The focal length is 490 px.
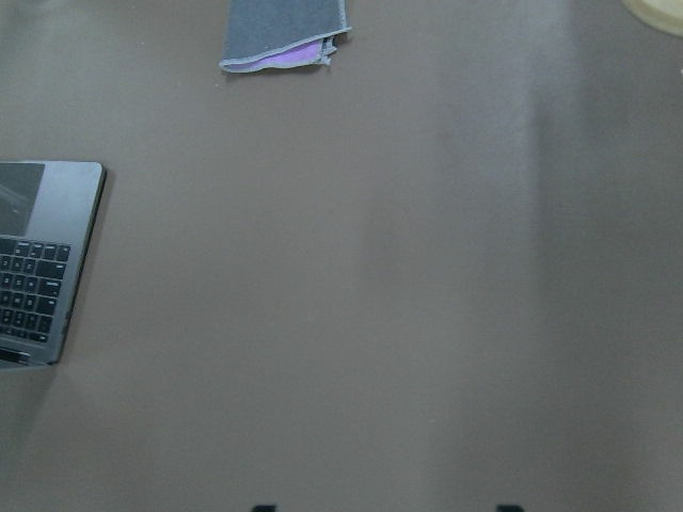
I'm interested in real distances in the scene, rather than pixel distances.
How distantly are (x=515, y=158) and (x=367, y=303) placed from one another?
16.1 cm

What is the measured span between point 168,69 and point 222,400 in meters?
0.353

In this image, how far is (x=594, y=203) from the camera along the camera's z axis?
1.162 ft

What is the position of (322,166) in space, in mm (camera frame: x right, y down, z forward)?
(-18, -78, 439)

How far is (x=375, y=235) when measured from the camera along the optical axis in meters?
0.407

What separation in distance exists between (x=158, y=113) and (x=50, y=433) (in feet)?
1.109

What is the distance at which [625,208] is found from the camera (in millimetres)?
346

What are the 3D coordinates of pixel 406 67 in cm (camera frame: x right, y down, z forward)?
(5.5, -16.4, 43.2)

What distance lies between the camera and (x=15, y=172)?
1.862 feet

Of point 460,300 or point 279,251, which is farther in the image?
point 279,251

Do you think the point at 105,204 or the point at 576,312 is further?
the point at 105,204

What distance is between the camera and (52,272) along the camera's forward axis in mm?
510

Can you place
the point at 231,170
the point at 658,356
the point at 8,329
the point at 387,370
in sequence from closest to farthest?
the point at 658,356 < the point at 387,370 < the point at 231,170 < the point at 8,329

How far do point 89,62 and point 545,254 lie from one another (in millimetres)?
548

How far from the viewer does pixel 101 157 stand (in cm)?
53.7

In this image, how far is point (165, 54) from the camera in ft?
1.767

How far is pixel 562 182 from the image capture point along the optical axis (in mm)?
365

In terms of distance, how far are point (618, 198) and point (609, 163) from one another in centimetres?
2.7

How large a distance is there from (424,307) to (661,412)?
166 millimetres

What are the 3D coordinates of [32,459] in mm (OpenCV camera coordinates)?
(-302, 200, 478)

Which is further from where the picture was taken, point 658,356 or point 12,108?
point 12,108

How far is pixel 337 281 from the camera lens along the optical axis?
0.409 m

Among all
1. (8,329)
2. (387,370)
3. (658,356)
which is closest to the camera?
(658,356)
